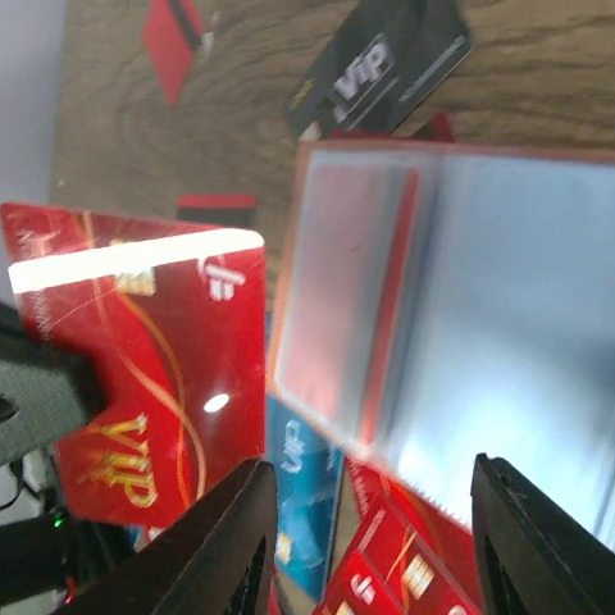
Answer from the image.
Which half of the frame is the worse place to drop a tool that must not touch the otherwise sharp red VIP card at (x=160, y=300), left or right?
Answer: left
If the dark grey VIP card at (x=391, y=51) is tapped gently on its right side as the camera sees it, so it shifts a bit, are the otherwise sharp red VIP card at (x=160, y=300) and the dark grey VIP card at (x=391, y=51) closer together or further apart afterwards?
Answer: closer together
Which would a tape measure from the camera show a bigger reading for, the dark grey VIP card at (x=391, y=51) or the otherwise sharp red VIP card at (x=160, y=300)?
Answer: the dark grey VIP card
